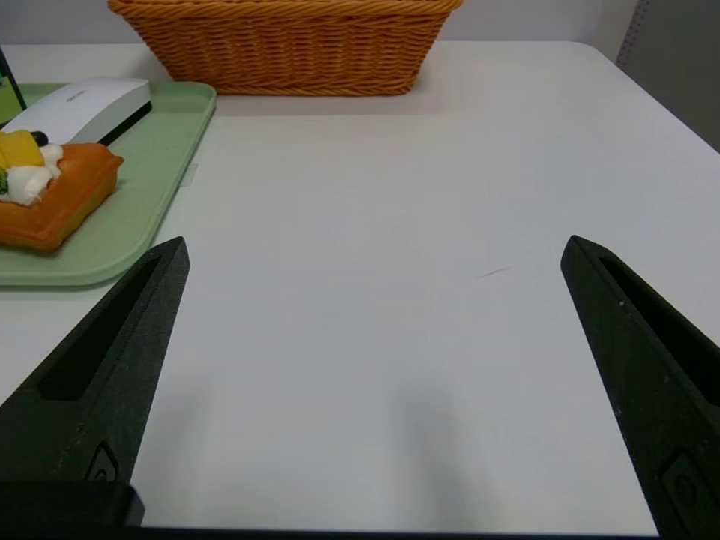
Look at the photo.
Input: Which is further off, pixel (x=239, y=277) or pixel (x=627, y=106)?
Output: pixel (x=627, y=106)
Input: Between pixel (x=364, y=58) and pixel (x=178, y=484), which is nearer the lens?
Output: pixel (x=178, y=484)
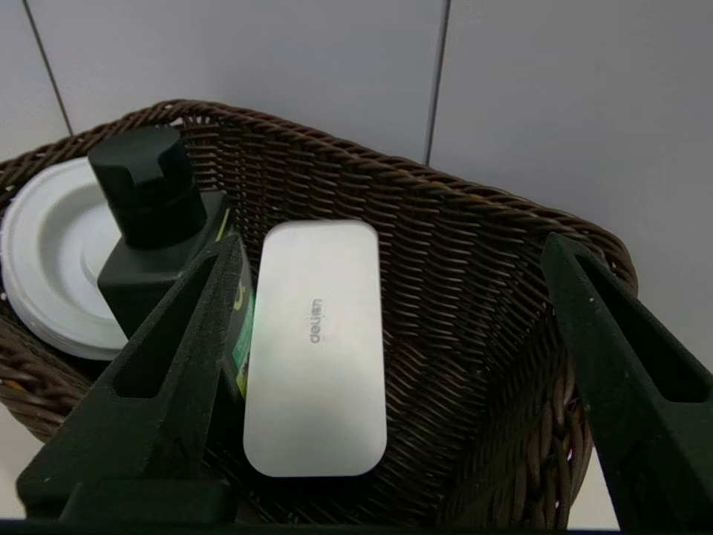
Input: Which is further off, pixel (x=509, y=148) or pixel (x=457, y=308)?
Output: pixel (x=457, y=308)
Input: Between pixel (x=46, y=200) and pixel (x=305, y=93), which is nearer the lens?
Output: pixel (x=46, y=200)
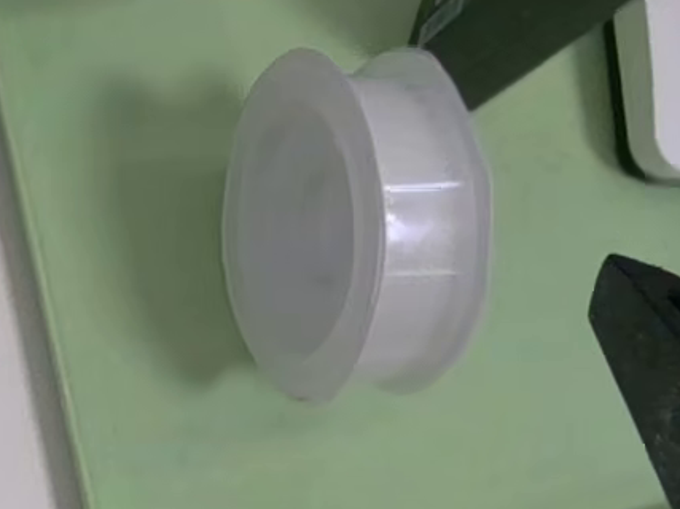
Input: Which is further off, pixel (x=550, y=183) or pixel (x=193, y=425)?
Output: pixel (x=550, y=183)
